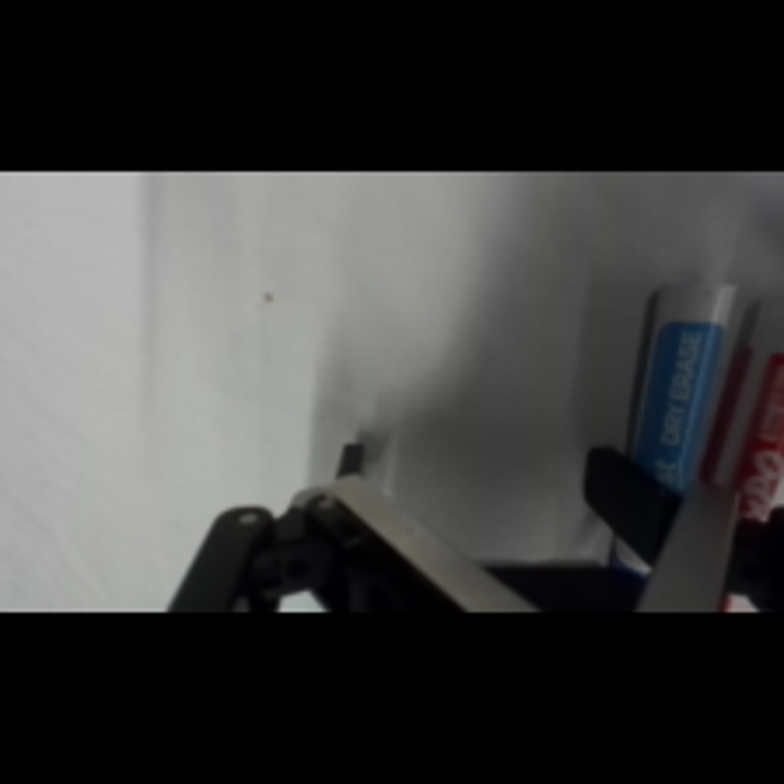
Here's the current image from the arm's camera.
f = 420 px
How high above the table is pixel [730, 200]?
0 mm.
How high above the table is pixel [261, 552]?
76 mm.
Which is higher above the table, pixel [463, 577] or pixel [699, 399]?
Pixel [463, 577].
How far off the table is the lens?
153 mm.
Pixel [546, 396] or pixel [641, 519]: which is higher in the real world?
Pixel [641, 519].
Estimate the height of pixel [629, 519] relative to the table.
31 mm.
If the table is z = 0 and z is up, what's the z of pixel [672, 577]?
77 mm.
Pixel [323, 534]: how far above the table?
67 mm.
